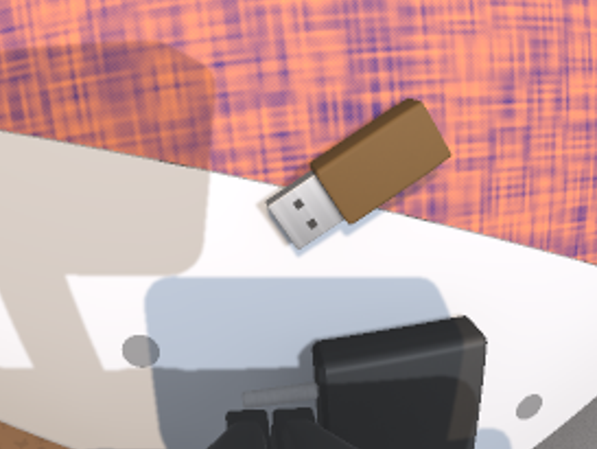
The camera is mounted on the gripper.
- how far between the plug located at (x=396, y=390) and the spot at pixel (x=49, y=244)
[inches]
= 3.5
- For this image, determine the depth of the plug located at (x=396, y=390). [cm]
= 12.3
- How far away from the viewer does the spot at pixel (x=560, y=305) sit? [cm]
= 13.9
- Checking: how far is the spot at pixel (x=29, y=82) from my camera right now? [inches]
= 4.1
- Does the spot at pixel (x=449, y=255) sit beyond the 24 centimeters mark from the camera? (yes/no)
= No
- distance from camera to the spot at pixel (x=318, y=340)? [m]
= 0.130
